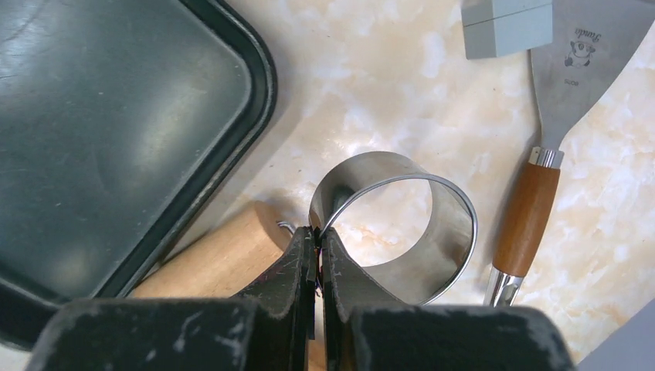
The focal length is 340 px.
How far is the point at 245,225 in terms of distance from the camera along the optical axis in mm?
189

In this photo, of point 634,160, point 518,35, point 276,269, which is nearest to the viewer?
point 276,269

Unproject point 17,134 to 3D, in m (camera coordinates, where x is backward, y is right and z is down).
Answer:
(-0.188, -0.177, -0.030)

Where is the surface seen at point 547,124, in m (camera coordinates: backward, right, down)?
(-0.216, 0.143, -0.041)

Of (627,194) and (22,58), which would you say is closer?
(22,58)

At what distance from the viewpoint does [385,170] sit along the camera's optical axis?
5.72 inches

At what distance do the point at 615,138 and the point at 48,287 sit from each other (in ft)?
1.328

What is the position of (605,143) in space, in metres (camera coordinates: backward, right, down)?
(-0.235, 0.198, -0.032)

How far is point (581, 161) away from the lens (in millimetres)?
237

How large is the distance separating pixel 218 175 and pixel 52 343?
6.22 inches

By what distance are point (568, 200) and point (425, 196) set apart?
0.370 feet

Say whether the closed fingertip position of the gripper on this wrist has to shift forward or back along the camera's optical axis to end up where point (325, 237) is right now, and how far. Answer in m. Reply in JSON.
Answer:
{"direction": "back", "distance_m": 0.023}

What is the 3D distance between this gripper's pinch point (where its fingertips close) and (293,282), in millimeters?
64

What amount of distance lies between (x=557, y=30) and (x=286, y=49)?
0.538ft

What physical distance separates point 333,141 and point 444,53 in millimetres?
86

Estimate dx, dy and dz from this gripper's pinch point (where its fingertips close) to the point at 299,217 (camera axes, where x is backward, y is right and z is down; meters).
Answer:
(-0.076, -0.015, 0.000)

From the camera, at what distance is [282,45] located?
7.47 inches

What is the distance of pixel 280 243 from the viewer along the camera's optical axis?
192mm

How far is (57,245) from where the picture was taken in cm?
21.2

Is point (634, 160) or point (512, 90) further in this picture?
point (634, 160)

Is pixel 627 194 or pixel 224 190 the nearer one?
pixel 224 190

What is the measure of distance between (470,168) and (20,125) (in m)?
0.276

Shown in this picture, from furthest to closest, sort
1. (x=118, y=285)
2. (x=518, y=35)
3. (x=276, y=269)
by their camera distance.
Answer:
(x=118, y=285) → (x=518, y=35) → (x=276, y=269)

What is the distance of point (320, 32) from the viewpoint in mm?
190

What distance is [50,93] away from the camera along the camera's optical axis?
7.22 inches

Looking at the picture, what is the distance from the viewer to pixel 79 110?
18.8 cm

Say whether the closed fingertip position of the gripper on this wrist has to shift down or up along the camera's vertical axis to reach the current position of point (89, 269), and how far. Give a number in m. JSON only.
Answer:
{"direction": "down", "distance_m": 0.034}
